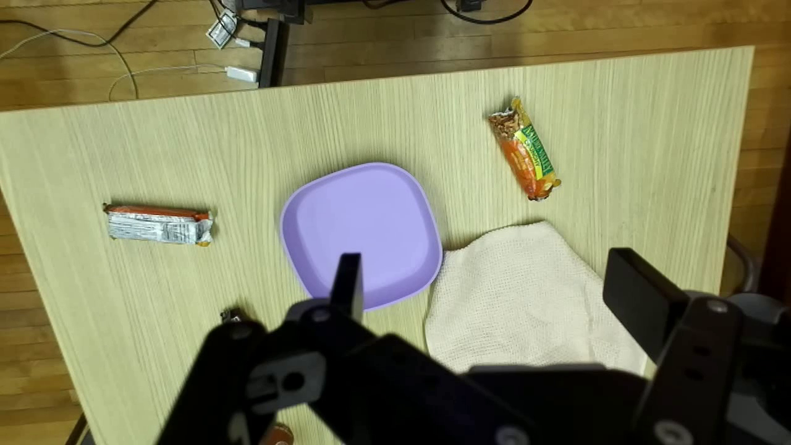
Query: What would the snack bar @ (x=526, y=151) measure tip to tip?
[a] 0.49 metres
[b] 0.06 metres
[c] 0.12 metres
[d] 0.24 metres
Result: [c]
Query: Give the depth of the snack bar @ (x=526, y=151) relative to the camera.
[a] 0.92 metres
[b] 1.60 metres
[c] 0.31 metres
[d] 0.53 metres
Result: [d]
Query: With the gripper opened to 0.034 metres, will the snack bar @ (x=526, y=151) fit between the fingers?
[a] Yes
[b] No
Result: [b]
